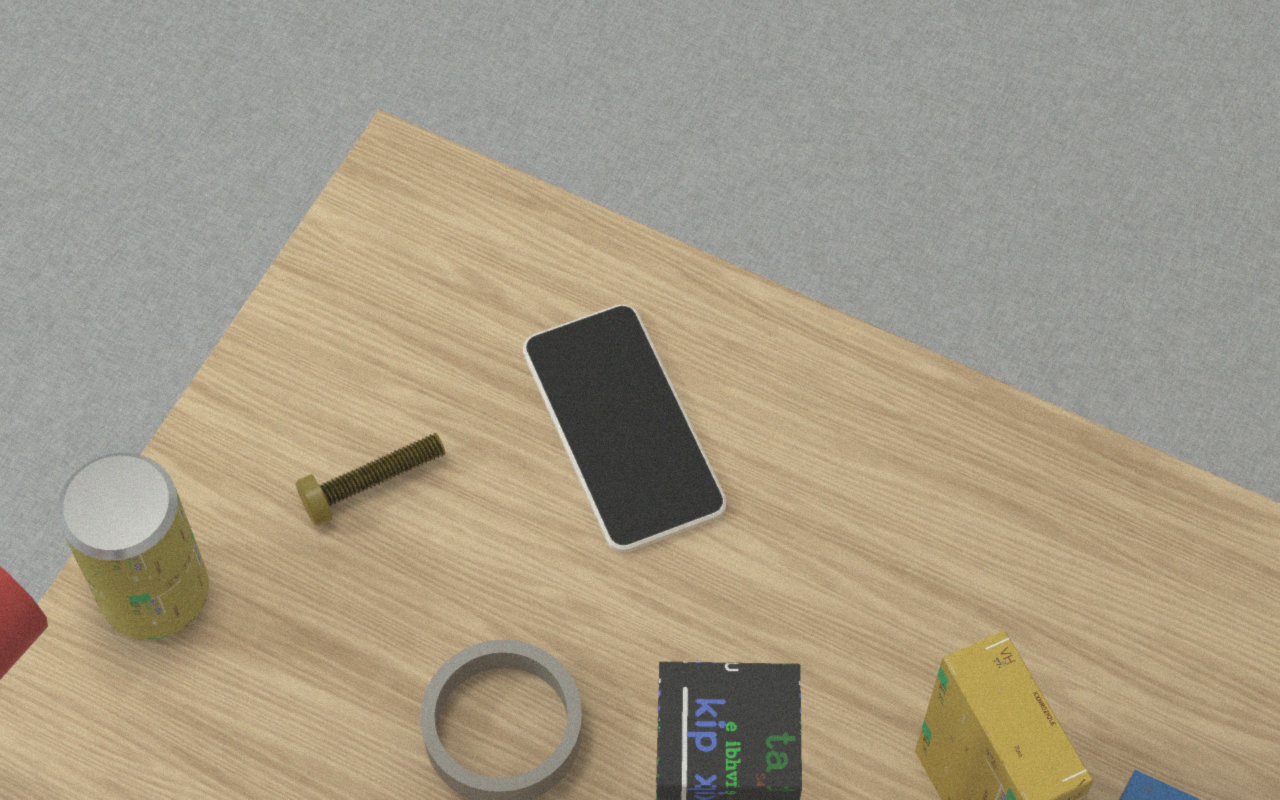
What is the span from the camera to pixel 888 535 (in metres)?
1.46

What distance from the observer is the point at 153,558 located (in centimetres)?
133.9

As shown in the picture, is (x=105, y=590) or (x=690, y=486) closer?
(x=105, y=590)

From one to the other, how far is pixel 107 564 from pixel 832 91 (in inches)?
61.92

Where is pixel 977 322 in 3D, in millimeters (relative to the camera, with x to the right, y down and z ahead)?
(364, -83, 2606)

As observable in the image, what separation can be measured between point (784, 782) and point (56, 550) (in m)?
1.46

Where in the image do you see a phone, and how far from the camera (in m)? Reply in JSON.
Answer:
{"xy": [624, 428], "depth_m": 1.487}

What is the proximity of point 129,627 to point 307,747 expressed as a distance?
126mm

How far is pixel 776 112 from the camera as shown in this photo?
8.975 feet

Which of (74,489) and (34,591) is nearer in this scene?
(74,489)

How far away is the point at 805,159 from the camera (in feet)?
8.88

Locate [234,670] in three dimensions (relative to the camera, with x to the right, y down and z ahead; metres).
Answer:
(-0.238, 0.159, 1.419)

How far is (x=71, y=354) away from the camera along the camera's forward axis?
8.480 feet

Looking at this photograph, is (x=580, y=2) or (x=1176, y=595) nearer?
(x=1176, y=595)

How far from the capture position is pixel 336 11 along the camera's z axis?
2801 mm

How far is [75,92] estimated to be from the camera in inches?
108.12

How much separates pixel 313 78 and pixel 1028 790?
1720mm

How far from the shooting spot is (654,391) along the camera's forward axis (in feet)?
4.92
